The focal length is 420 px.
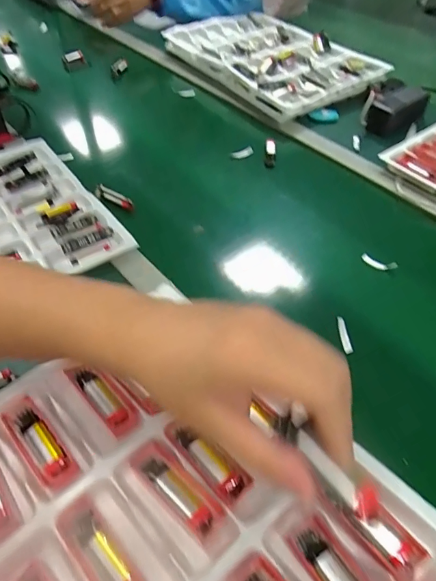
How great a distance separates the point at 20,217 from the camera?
2.041ft

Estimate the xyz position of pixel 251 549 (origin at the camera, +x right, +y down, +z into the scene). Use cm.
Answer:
(2.3, 18.2, 29.7)

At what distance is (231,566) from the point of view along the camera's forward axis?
290mm

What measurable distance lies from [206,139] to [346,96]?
657 millimetres

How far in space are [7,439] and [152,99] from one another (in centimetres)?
125.3

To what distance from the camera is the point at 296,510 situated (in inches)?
12.63

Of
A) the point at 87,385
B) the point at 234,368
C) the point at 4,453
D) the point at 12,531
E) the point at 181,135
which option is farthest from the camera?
the point at 181,135

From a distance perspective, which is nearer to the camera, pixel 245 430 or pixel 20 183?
pixel 245 430

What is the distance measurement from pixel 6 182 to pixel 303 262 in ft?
2.264

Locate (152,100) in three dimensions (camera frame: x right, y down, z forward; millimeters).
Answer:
(-210, -612, 1359)

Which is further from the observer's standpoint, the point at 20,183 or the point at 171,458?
the point at 20,183

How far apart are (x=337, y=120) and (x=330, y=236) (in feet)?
0.819

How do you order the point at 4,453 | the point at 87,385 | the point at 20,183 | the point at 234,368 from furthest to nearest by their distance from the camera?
the point at 20,183
the point at 87,385
the point at 4,453
the point at 234,368

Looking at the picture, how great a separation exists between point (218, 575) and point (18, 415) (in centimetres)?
20.3

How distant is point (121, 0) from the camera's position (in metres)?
1.120

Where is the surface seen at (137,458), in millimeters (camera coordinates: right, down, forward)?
(-64, 134, 337)

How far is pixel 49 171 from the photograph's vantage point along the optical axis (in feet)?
2.409

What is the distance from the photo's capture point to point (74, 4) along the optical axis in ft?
4.275

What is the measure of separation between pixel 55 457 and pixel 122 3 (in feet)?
3.933

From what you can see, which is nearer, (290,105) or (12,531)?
(12,531)

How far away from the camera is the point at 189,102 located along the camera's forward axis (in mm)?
1418

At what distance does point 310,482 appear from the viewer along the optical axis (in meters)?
0.212

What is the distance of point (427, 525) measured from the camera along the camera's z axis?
29.5cm
